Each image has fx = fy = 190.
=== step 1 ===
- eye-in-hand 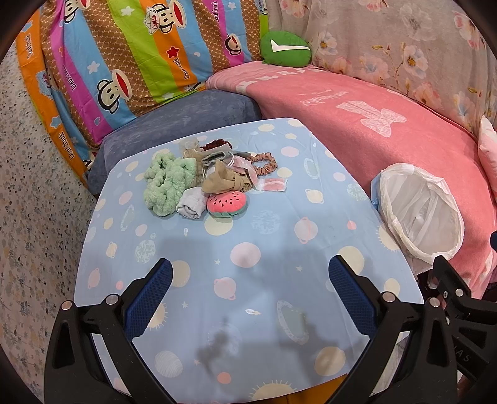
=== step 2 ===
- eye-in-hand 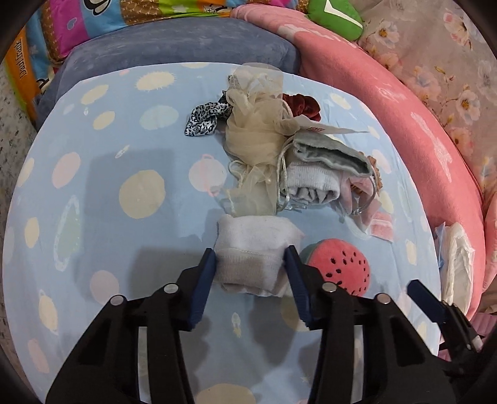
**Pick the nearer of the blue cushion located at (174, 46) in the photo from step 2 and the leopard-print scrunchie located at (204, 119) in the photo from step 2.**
the leopard-print scrunchie

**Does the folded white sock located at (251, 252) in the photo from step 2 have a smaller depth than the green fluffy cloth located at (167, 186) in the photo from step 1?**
yes

